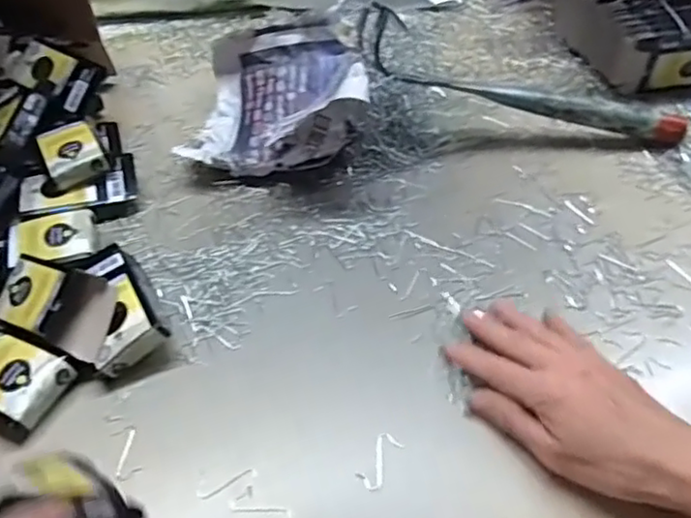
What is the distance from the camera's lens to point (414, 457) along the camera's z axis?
41.2 centimetres

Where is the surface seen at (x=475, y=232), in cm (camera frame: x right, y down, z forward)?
(10.6, -2.3, 53.3)

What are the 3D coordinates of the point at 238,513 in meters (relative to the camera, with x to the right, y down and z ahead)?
(-0.064, 0.149, 0.393)

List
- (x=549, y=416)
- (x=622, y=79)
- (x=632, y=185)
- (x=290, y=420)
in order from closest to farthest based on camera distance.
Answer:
(x=549, y=416), (x=290, y=420), (x=632, y=185), (x=622, y=79)

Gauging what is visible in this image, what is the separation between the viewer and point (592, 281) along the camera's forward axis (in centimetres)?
49.6

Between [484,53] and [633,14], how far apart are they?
152 mm

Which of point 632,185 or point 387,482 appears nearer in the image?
point 387,482

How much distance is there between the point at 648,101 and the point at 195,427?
0.523 meters

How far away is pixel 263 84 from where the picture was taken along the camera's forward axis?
62.2 centimetres

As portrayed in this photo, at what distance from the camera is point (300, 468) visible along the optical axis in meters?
0.409

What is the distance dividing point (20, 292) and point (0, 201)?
112 millimetres

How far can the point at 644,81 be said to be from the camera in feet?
2.056

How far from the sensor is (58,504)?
0.315 metres

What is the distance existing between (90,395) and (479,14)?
597 millimetres

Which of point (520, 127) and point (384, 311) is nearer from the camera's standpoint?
point (384, 311)

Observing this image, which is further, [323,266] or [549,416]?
[323,266]

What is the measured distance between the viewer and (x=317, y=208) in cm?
55.5

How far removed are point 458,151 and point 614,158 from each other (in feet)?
0.448

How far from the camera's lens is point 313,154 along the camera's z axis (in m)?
0.556

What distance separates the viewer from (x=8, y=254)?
49.6 centimetres

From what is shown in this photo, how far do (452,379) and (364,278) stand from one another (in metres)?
0.106

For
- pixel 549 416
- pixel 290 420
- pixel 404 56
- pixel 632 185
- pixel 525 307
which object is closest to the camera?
pixel 549 416

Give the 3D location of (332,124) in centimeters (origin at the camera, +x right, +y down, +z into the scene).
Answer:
(-1.2, -12.4, 58.0)
